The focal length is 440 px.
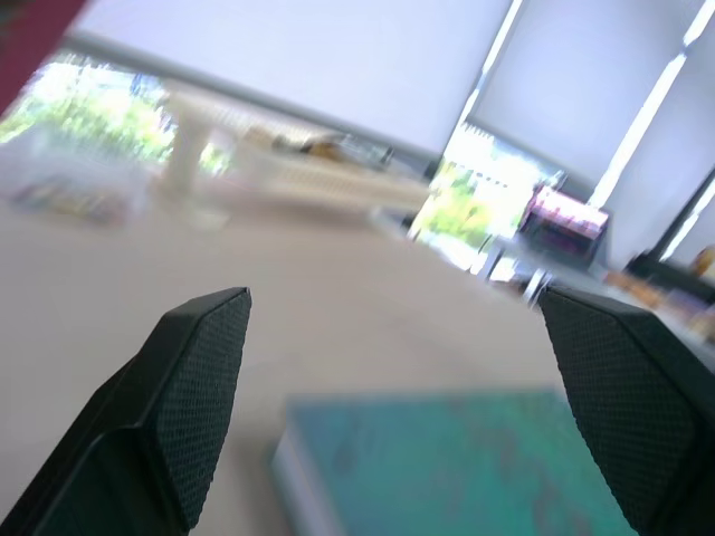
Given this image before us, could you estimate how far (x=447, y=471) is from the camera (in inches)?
8.33

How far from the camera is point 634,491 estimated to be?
7.0 centimetres

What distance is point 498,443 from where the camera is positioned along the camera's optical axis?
253 millimetres

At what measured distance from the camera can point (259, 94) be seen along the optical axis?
0.810 metres

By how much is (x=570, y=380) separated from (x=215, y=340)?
7.1 cm

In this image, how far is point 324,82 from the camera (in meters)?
0.906

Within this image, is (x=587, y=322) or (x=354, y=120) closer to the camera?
(x=587, y=322)

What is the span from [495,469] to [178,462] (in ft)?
0.680

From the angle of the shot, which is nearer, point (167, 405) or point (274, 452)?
point (167, 405)

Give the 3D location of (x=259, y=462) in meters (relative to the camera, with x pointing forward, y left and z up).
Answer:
(0.208, 0.046, -0.092)

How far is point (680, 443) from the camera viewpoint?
61 mm

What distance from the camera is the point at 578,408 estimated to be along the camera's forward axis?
85 mm

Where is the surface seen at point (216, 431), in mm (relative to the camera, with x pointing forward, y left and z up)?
(80, 26, -30)

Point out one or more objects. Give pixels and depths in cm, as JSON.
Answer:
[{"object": "teal book", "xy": [447, 470], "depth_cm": 21.3}]

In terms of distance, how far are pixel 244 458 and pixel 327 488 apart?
0.054 m

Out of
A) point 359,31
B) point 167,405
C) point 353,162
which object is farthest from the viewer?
point 359,31

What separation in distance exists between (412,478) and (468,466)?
4.2cm

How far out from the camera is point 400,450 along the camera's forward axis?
0.211 m
